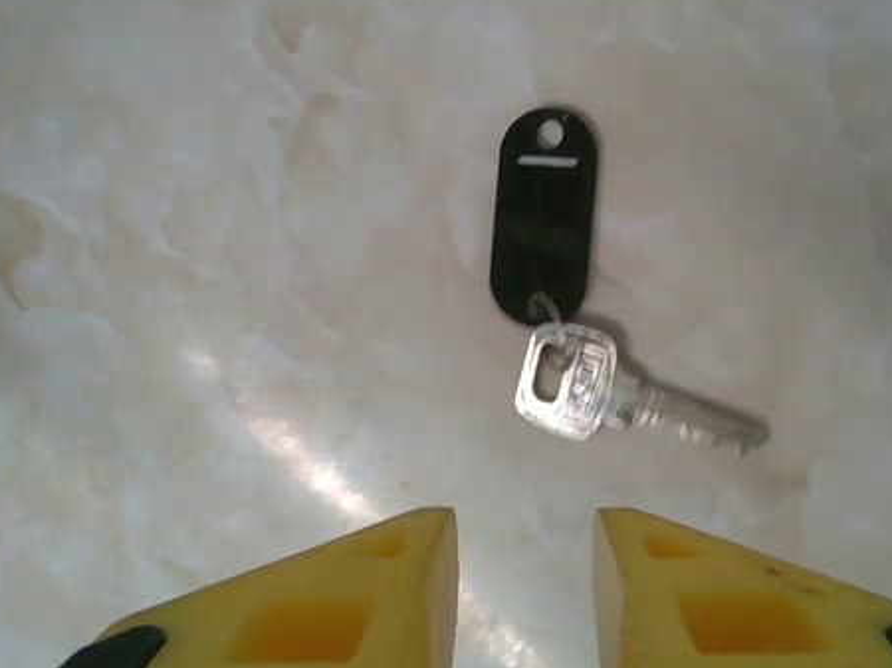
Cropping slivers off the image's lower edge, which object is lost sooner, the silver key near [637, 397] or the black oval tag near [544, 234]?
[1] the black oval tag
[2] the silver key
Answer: 2
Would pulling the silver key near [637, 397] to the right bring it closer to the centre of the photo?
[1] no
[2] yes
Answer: 1
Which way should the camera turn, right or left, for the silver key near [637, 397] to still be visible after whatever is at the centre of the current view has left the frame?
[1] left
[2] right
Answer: 2
